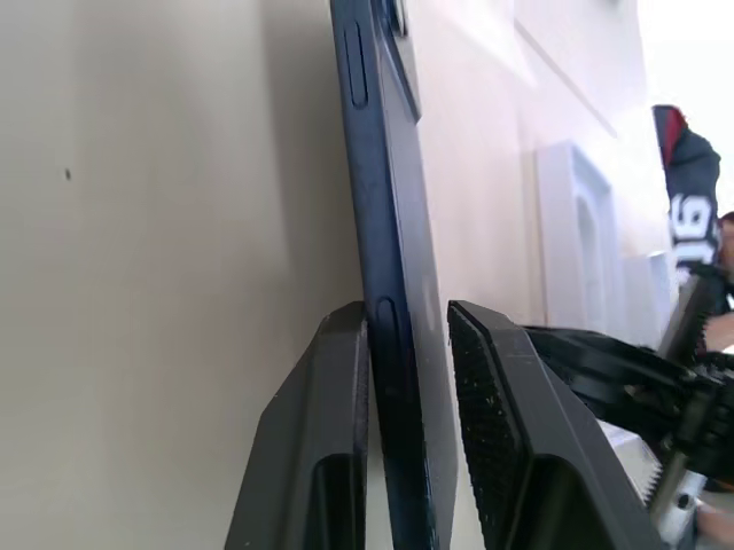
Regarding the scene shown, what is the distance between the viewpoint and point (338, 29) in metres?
0.084

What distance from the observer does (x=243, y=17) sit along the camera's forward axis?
12.1 cm

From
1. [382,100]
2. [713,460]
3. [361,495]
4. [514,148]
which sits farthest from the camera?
[514,148]

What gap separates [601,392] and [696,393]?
3.6 cm

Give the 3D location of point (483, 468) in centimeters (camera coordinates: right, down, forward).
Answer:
(1.8, 3.0, 7.1)

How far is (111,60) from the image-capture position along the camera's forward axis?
0.095m

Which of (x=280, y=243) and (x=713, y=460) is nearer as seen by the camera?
(x=280, y=243)

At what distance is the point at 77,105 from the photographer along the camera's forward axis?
0.089 meters

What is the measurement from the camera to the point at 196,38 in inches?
4.32

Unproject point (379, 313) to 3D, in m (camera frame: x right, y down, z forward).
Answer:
(0.002, 0.007, 0.083)

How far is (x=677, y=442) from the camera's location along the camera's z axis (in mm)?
172

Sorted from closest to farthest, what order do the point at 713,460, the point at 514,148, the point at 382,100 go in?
1. the point at 382,100
2. the point at 713,460
3. the point at 514,148

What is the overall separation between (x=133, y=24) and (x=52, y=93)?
26mm

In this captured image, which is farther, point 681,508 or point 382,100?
point 681,508

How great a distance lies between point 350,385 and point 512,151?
0.737 ft

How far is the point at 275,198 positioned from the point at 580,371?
0.133 m

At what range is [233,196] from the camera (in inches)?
4.36

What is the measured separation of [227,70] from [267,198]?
3.4 centimetres

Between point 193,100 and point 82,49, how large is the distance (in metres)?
0.023

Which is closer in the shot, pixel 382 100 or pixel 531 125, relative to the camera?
pixel 382 100

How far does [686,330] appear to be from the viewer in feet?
0.651

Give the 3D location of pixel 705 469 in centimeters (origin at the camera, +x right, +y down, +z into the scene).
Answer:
(12.5, 7.2, 16.5)

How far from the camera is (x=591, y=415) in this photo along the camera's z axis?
0.209ft
